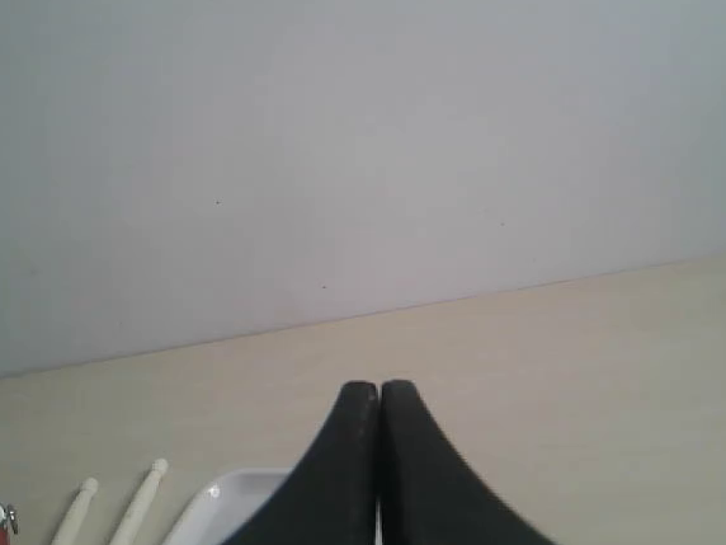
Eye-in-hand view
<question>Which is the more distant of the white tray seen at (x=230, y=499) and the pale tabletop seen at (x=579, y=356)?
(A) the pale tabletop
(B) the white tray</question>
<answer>(A)</answer>
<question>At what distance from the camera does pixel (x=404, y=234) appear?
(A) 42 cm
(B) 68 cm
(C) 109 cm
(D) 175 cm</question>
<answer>(B)</answer>
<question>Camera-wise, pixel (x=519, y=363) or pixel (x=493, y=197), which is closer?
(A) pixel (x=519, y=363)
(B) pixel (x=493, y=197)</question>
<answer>(A)</answer>
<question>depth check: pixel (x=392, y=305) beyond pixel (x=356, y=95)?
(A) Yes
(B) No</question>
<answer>(A)</answer>
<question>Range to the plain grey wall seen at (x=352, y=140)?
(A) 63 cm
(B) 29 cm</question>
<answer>(A)</answer>
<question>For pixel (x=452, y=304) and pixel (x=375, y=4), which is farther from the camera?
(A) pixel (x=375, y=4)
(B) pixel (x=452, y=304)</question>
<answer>(B)</answer>
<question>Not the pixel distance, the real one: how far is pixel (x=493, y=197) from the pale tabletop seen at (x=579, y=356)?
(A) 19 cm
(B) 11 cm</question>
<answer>(A)</answer>
